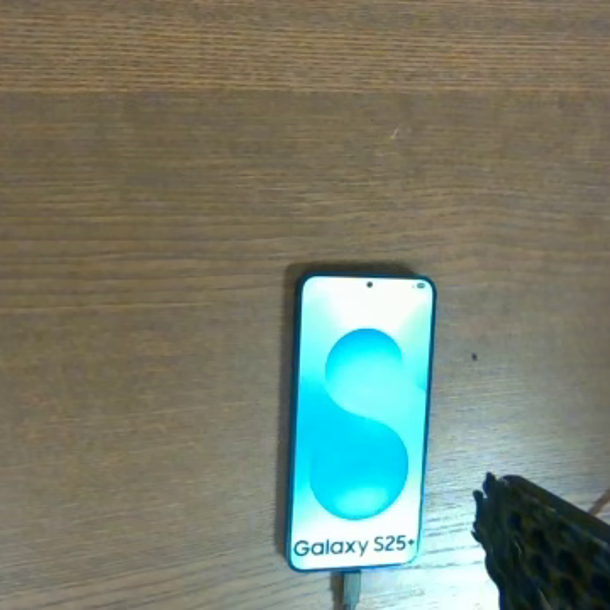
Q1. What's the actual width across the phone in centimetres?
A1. Around 7.4 centimeters across.

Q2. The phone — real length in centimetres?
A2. That's around 15.5 centimeters.

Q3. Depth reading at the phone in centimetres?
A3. The camera is 28.7 centimeters from the phone.

